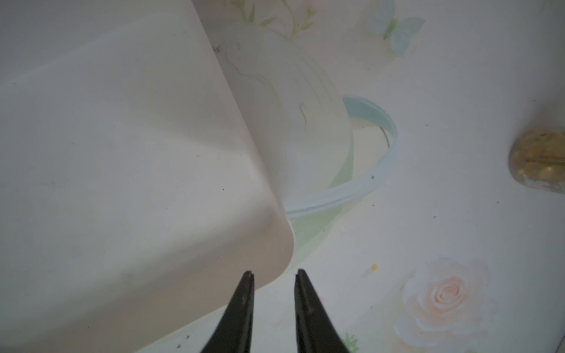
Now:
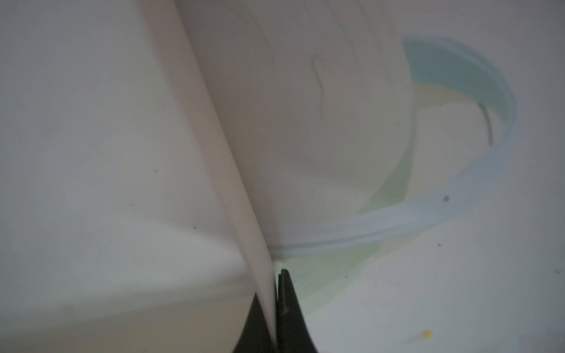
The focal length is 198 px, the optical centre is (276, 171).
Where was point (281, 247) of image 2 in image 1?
[284, 213]
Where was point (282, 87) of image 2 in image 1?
[284, 119]
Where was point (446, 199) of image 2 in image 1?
[372, 177]
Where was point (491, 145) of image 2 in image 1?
[389, 148]
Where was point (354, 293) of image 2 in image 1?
[329, 242]
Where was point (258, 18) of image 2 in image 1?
[273, 85]
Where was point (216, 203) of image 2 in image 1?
[246, 185]
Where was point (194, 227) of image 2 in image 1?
[231, 202]
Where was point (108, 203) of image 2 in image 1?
[176, 188]
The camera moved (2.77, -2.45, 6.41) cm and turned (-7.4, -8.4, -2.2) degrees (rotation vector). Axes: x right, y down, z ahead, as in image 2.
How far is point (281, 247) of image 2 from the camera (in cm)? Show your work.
Same point in image 1: (284, 213)
Lens distortion: small
Without the rotation = (284, 213) rotated by (7.4, 8.4, 2.2) degrees = (312, 188)
Shift in y = 188 - 247 = -59 px
Pixels from centre = 188 - 171 = 17 px
Depth = (focal length × move down - pixels from centre × move ahead) / shift = (198 × (-2.45) - 17 × 6.41) / (-59) = (-485.1 - 108.97) / (-59) = -594.07 / (-59) = 10.1 cm
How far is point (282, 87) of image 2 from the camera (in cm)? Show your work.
Same point in image 1: (284, 119)
Lens distortion: small
Without the rotation = (284, 119) rotated by (7.4, 8.4, 2.2) degrees = (317, 90)
Shift in x = 317 - 282 = 35 px
Pixels from centre = 317 - 276 = 41 px
Depth = (focal length × move right - pixels from centre × move ahead) / shift = (198 × 2.77 - 41 × 6.41) / 35 = (548.46 - 262.81) / 35 = 285.65 / 35 = 8.2 cm
